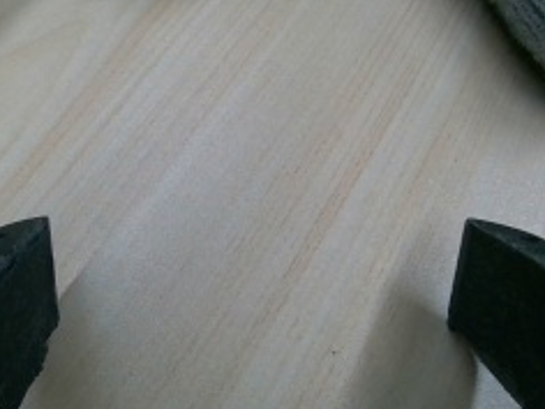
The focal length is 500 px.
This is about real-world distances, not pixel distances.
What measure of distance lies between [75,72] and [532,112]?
12.2cm

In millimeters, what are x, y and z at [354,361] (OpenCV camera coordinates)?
(16, 32, 103)

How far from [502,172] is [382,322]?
0.052 metres

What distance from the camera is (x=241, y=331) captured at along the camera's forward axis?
0.103m

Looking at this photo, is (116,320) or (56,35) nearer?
(116,320)

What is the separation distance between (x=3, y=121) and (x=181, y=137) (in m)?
0.046

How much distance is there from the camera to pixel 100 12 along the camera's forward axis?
5.60 inches

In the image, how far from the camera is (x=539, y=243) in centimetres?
8.2

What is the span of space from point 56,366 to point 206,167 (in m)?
0.056

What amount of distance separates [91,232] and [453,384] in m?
0.082

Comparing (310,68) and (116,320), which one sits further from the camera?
(310,68)

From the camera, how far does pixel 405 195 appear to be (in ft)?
0.406

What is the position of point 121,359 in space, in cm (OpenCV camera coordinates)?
(-3.0, 3.1, 9.7)

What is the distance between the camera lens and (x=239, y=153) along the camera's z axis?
12.4 centimetres

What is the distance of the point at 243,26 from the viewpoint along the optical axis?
0.477 ft

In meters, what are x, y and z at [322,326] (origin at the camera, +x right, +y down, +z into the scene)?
(0.010, 0.025, 0.105)

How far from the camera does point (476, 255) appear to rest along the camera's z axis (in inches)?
3.45

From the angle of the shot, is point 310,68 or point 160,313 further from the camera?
point 310,68

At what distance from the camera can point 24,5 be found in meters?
0.140

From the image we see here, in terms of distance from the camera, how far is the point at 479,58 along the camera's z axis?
0.149 m

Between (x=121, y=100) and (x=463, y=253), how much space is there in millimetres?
89
